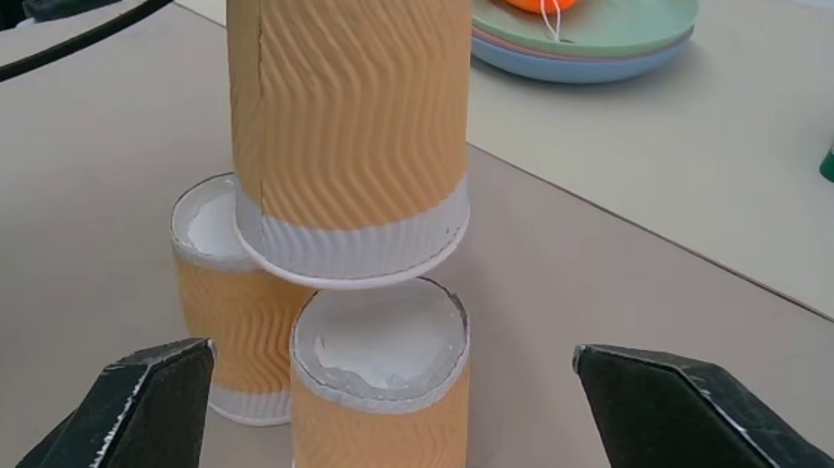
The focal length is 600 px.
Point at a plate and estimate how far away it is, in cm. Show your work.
Location: (518, 63)
Edges: (482, 60), (668, 62)
Size in the image = sqrt((668 - 482)^2 + (62 - 60)^2) = 186 px
Physical size: about 13.4 cm
Distance = focal length * physical size / size in the image = 600 * 13.4 / 186 = 43.2 cm
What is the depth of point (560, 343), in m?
0.277
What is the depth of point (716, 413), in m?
0.068
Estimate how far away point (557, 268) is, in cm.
31.2
